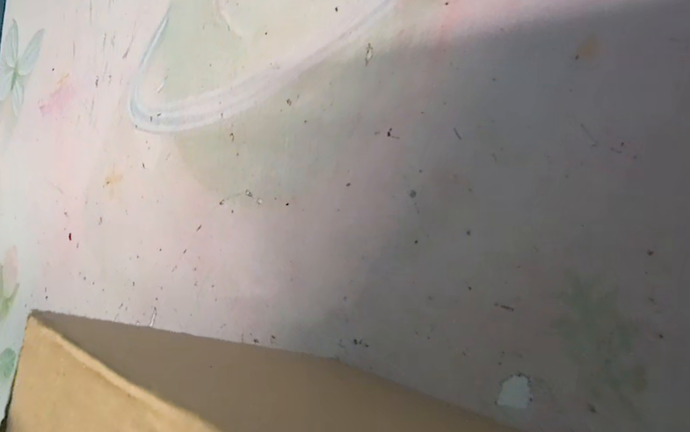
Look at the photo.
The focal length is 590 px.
By my estimate, the spot at (616, 198) is 20.9cm from the camera.
The spot at (358, 98) sits 27.1cm from the camera.
The camera depth at the spot at (327, 169) is 27.8cm.
Between the spot at (322, 252) and the spot at (551, 42), the object deeper in the scene is the spot at (322, 252).
A straight line from the spot at (322, 252) to the spot at (434, 167) would be 6.2cm long.
The photo places the spot at (434, 167) at a depth of 24.5cm.
The spot at (345, 161) sits 27.2cm from the camera.
